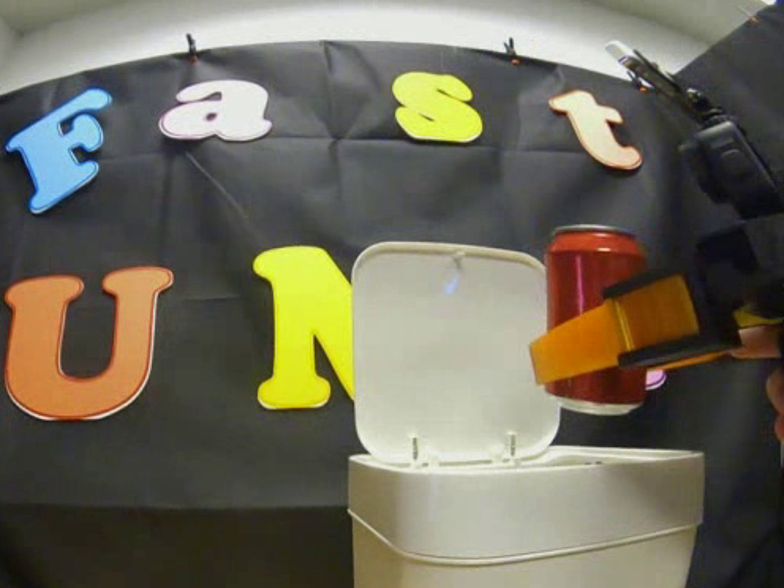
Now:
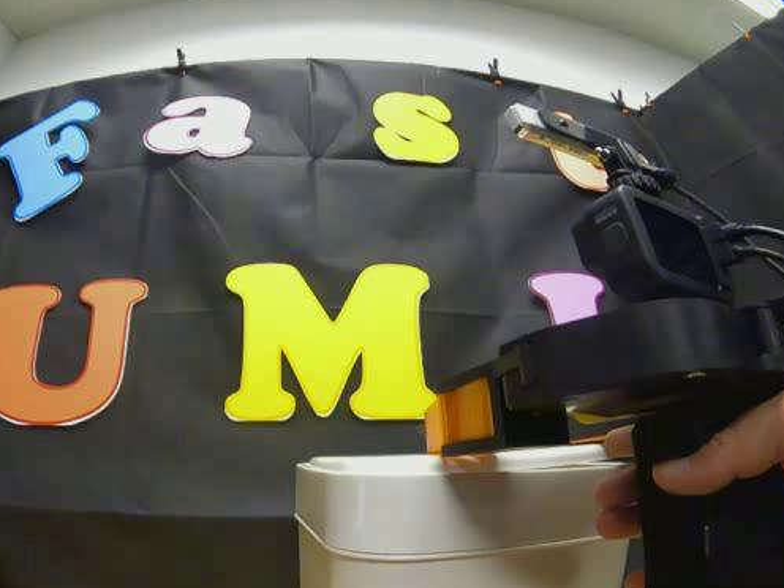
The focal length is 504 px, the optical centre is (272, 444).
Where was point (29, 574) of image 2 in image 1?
[65, 573]
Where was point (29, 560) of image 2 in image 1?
[64, 559]
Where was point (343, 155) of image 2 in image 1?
[366, 136]
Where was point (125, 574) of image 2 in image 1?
[162, 569]
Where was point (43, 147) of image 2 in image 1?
[56, 137]
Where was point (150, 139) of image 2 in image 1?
[166, 125]
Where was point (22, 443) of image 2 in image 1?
[51, 439]
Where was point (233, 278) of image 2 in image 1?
[260, 263]
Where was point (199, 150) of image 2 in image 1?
[218, 135]
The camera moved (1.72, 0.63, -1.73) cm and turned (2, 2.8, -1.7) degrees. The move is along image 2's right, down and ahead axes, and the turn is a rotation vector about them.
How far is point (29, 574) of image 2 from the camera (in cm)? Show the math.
In image 1: (65, 573)
Lens distortion: too large to triangulate
Depth by eye ≈ 69.0 cm
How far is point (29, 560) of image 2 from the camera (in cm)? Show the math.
In image 1: (64, 559)
Lens distortion: too large to triangulate
Depth by eye ≈ 69.0 cm
